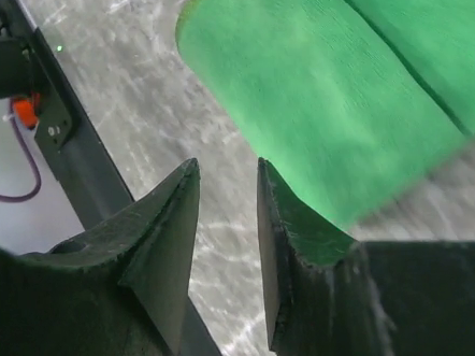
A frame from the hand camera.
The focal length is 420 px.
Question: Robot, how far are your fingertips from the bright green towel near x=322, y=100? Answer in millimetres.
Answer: 85 mm.

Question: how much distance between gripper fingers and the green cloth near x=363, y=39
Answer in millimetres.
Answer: 101 mm.

